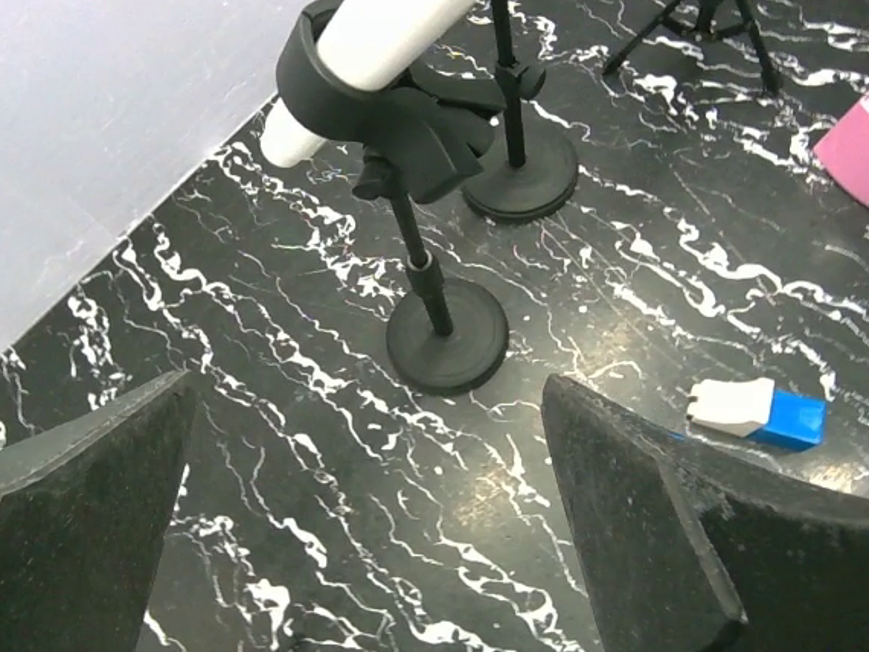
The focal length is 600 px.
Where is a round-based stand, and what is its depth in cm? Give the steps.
Position in the image: (436, 364)
Edge pixels: (391, 358), (505, 319)
Apparent size = √((505 − 391)² + (358 − 319)²) = 120 px
Physical size ≈ 10.8 cm
Depth = focal length × physical size / apparent size = 600 × 10.8 / 120 = 54.0 cm
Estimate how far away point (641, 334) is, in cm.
50.5
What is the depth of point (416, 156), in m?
0.273
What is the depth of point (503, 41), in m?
0.448
